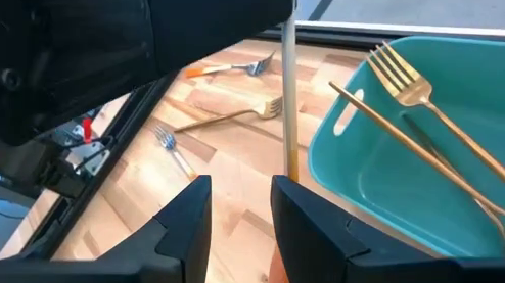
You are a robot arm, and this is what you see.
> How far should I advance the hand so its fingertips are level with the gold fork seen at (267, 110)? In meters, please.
Approx. 0.326 m.
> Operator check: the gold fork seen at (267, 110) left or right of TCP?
The answer is right.
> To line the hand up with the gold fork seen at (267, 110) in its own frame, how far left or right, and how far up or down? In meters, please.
Go 0.054 m right and 0.066 m down.
